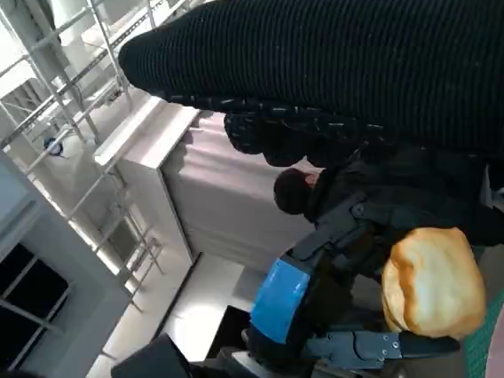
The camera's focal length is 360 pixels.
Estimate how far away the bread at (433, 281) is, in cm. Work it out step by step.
Actual span ≈ 5.6 cm
Edge pixels: (433, 228), (433, 337)
Span in pixels = 337 - 228 = 109 px
Distance from the camera = focal length * actual span / span in pixels = 360 * 5.6 / 109 = 18.5 cm
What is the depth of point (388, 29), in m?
0.131
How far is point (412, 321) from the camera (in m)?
0.180
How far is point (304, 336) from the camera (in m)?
0.220
